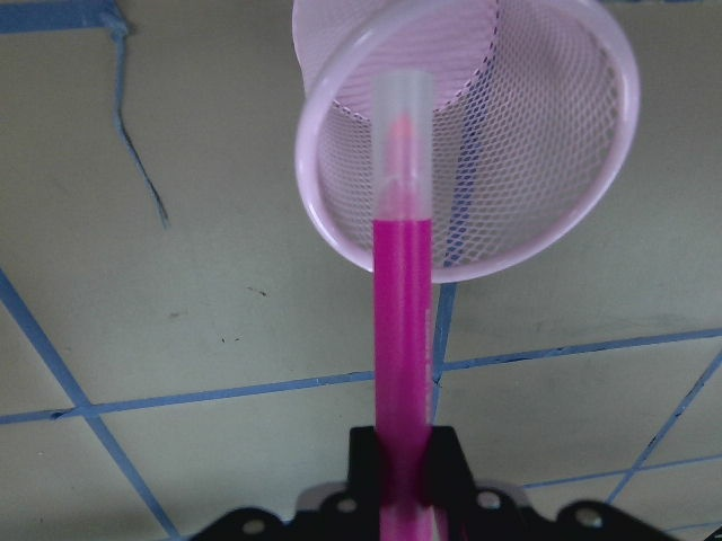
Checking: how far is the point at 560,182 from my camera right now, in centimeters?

16 cm

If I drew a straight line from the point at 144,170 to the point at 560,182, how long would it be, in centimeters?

18 cm

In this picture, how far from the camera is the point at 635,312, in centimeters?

36 cm

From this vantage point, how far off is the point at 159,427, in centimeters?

38 cm

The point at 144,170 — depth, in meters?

0.24 m

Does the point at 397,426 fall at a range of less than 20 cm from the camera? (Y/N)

Y

